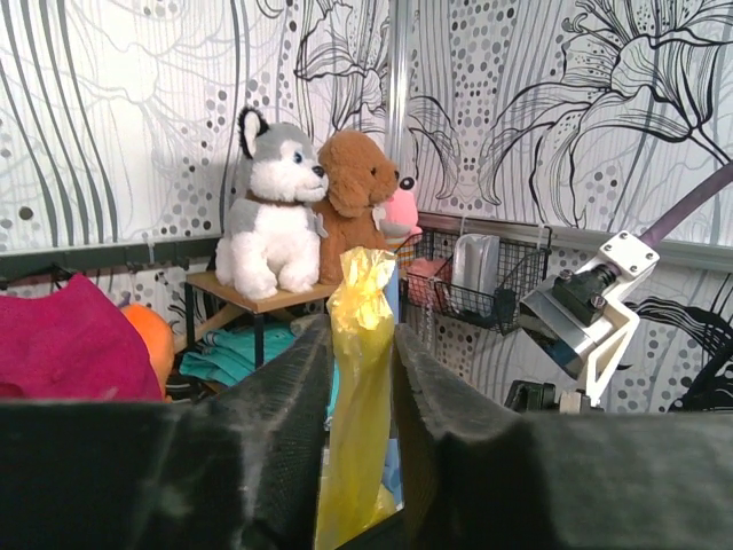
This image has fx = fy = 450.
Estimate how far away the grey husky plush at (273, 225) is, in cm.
58.3
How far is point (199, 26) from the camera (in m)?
0.649
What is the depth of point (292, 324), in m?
0.741
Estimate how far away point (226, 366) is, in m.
0.646
